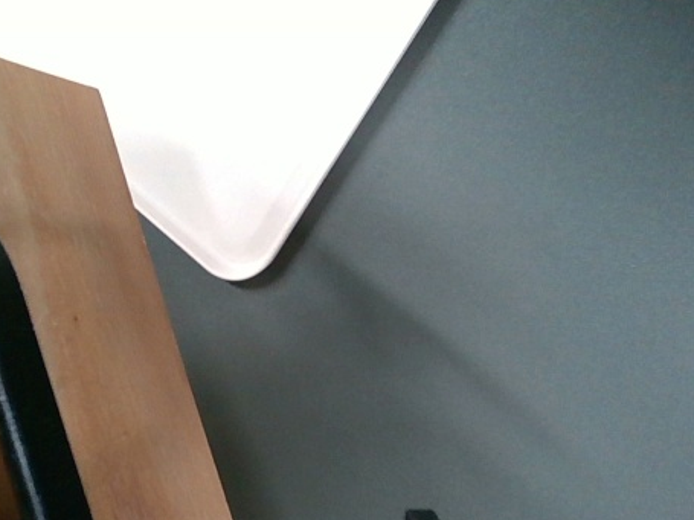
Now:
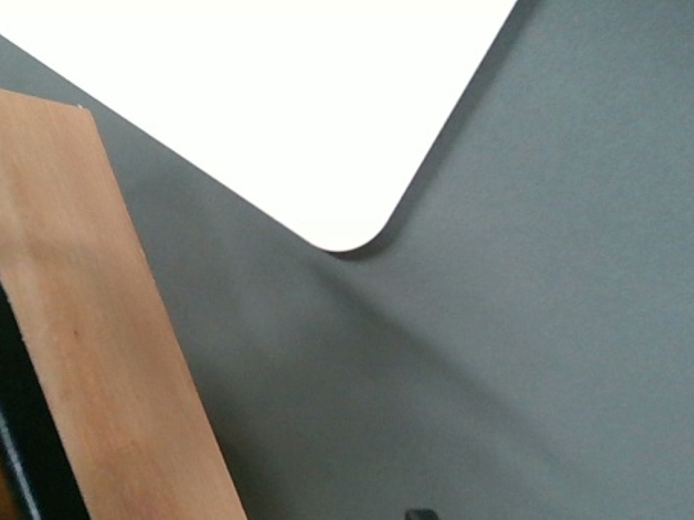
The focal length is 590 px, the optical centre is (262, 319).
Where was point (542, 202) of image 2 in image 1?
[407, 253]
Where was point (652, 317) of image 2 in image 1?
[492, 366]
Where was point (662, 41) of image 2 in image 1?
[512, 123]
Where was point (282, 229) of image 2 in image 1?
[186, 253]
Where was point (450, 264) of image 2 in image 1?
[328, 301]
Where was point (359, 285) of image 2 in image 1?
[250, 312]
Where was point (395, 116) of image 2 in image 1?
[287, 161]
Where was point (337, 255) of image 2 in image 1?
[233, 282]
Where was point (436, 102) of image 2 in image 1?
[323, 153]
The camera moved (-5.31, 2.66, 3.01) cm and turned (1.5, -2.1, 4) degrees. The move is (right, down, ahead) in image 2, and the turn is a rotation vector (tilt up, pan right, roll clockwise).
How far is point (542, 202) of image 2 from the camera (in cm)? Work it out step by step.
Match in image 1: (407, 253)
Lens distortion: small
Without the rotation = (407, 253) rotated by (-1.5, 2.1, -4) degrees = (425, 257)
Disparity in x = 425 - 542 = -117 px
Pixels from centre = 425 - 262 = 163 px
Depth = (focal length × move right - pixels from centre × move ahead) / disparity = (590 × (-5.31) - 163 × 3.01) / (-117) = (-3132.9 - 490.63) / (-117) = -3623.53 / (-117) = 31.0 cm
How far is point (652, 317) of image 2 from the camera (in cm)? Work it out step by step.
Match in image 1: (492, 366)
Lens distortion: small
Without the rotation = (492, 366) rotated by (-1.5, 2.1, -4) degrees = (521, 365)
Disparity in x = 521 - 652 = -131 px
Pixels from centre = 521 - 262 = 259 px
Depth = (focal length × move right - pixels from centre × move ahead) / disparity = (590 × (-5.31) - 259 × 3.01) / (-131) = (-3132.9 - 779.59) / (-131) = -3912.49 / (-131) = 29.9 cm
